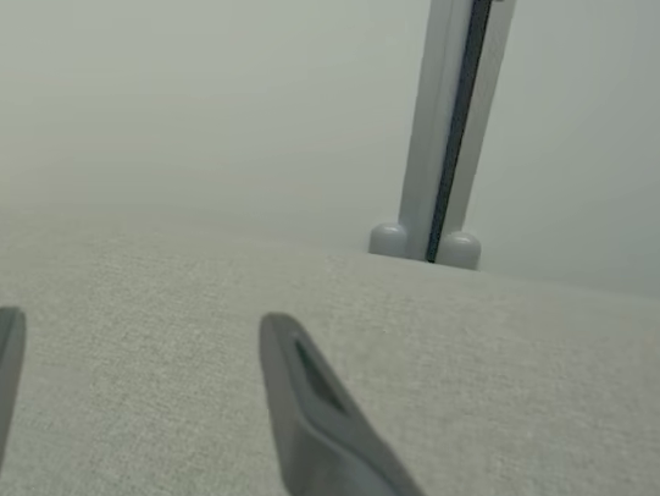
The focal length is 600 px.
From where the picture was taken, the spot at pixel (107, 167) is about 0.76m away.
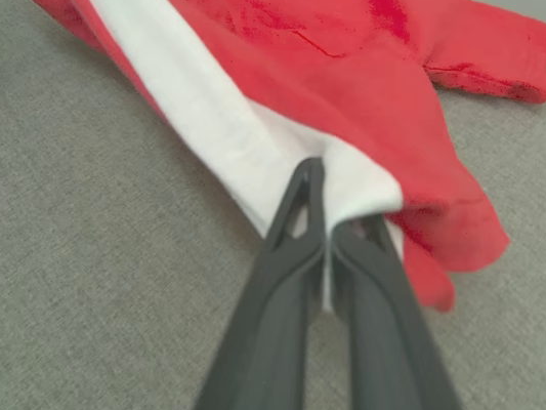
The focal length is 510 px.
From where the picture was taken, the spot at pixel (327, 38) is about 0.28m away.
